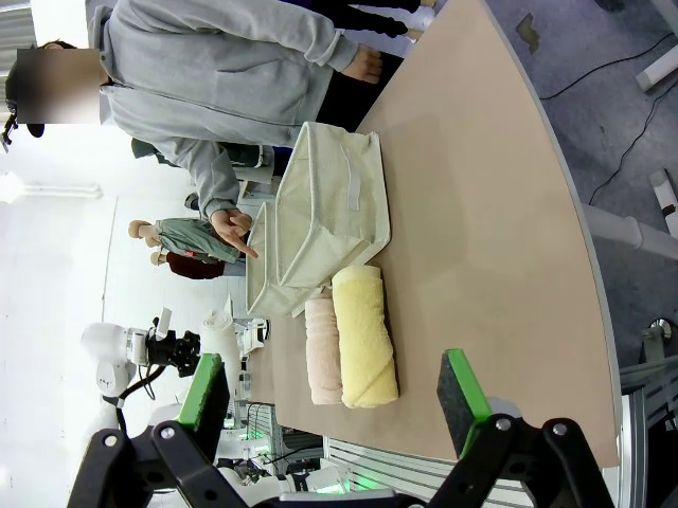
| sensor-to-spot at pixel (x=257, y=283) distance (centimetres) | 106.0 |
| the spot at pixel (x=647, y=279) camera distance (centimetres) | 87.0 |
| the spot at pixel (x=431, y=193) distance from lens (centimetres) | 50.0 |
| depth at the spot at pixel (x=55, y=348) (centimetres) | 385.7 |
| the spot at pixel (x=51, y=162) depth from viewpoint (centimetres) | 400.6 |
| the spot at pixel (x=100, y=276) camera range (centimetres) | 450.7 |
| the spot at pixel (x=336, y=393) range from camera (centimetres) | 66.6 |
